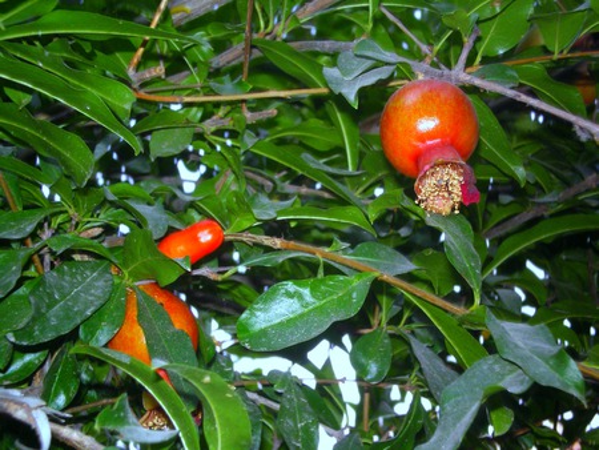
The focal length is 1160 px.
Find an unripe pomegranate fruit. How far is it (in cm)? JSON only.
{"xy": [433, 143], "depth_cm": 48.1}
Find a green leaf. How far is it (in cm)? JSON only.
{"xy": [301, 310], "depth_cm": 44.9}
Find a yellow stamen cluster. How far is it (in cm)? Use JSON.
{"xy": [441, 188], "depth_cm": 51.2}
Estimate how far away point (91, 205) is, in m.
0.487
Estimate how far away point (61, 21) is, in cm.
47.8
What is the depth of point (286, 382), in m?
0.482
